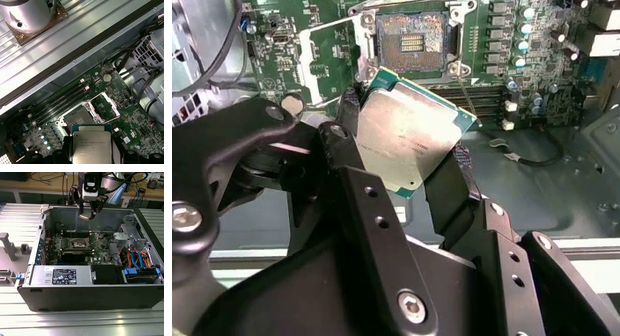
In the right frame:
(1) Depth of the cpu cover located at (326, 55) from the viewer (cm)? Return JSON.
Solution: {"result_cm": 29.8}
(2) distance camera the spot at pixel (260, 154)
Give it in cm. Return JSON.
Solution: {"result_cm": 10.1}
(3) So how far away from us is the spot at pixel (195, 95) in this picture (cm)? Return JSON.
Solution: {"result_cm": 31.7}
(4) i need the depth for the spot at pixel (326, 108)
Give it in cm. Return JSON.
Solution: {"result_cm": 33.0}
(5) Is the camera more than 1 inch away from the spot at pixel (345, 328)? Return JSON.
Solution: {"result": true}
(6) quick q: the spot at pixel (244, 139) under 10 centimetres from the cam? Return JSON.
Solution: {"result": true}
